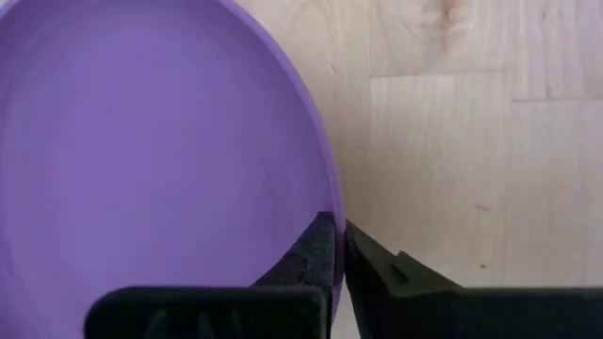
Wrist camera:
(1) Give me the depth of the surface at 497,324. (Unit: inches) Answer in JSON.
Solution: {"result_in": 1.4}
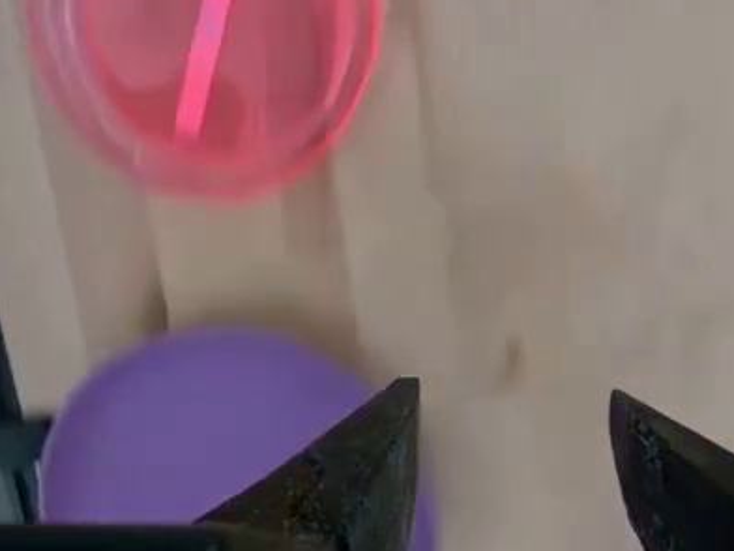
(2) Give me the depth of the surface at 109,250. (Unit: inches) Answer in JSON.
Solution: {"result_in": 12.6}
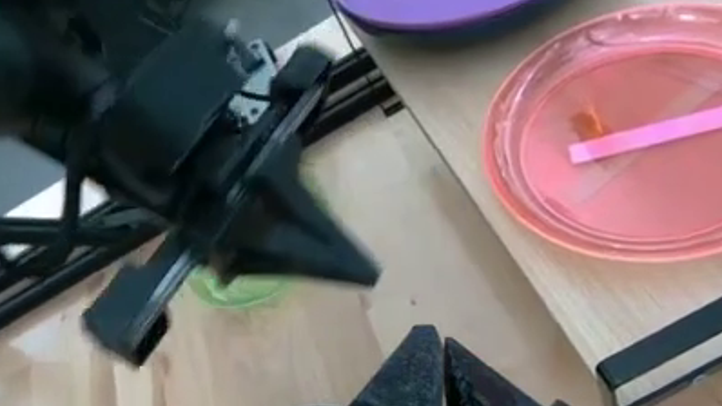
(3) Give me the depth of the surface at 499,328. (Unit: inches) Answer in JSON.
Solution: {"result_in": 16.2}
